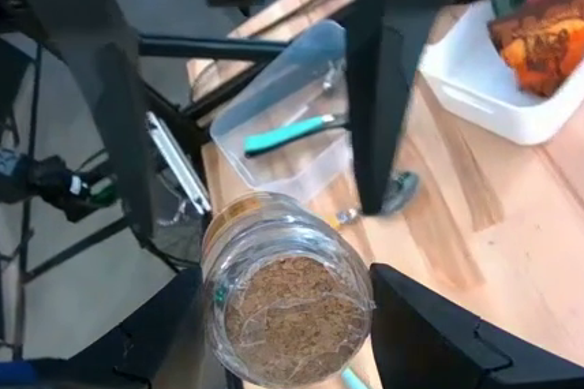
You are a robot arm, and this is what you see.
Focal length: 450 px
**Question:** If the taco seasoning packet seen at (541, 36) stays put, does the spice jar seen at (285, 273) need a nudge closer to the camera or farther from the camera to meet it?
**Answer:** Farther

**Question:** In the camera view, which way is the taco seasoning packet seen at (541, 36) from the spice jar seen at (285, 273): left or right?
**Answer:** Right

**Question:** To be placed on the taco seasoning packet seen at (541, 36), does the spice jar seen at (285, 273) have to go down or up in the frame?
**Answer:** Up

